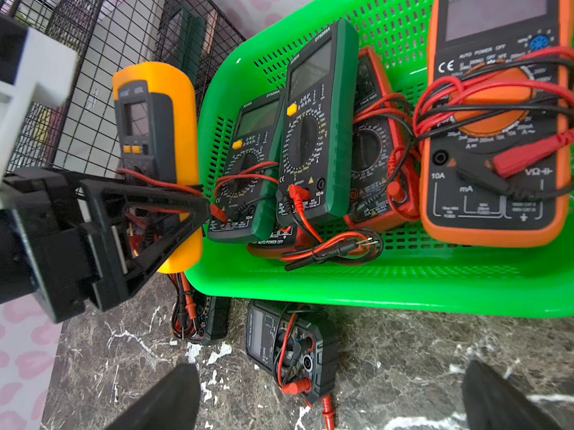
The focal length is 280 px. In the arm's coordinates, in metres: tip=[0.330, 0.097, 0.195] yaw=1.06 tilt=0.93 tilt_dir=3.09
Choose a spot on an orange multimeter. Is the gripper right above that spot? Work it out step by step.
Orange multimeter: pixel (502, 14)
Spot straight below the gripper: (437, 349)
Offset right in the picture ≈ 0.081 m
Offset up in the picture ≈ 0.191 m
Picture right, in the arm's axes = (cos(yaw), sin(yaw)) = (cos(1.06), sin(1.06)) = (0.489, 0.872)
Picture up, in the arm's axes = (-sin(yaw), cos(yaw)) = (-0.872, 0.489)
Move = offset right × picture right + offset up × picture up = 0.081 × (0.489, 0.872) + 0.191 × (-0.872, 0.489) = (-0.127, 0.164) m
Target = tip + move = (0.330, 0.097) + (-0.127, 0.164) = (0.203, 0.261) m
Length of the move = √((-0.127)² + 0.164²) = 0.207 m
Lined up (within 0.02 m)? 0.207 ≥ 0.02, so no
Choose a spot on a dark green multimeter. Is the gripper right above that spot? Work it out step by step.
Dark green multimeter: pixel (320, 83)
Spot straight below the gripper: (437, 349)
Offset right in the picture ≈ -0.056 m
Offset up in the picture ≈ 0.206 m
Picture right, in the arm's axes = (cos(yaw), sin(yaw)) = (cos(1.06), sin(1.06)) = (0.489, 0.872)
Picture up, in the arm's axes = (-sin(yaw), cos(yaw)) = (-0.872, 0.489)
Move = offset right × picture right + offset up × picture up = -0.056 × (0.489, 0.872) + 0.206 × (-0.872, 0.489) = (-0.207, 0.052) m
Target = tip + move = (0.330, 0.097) + (-0.207, 0.052) = (0.123, 0.149) m
Length of the move = √((-0.207)² + 0.052²) = 0.213 m
Lined up (within 0.02 m)? 0.213 ≥ 0.02, so no
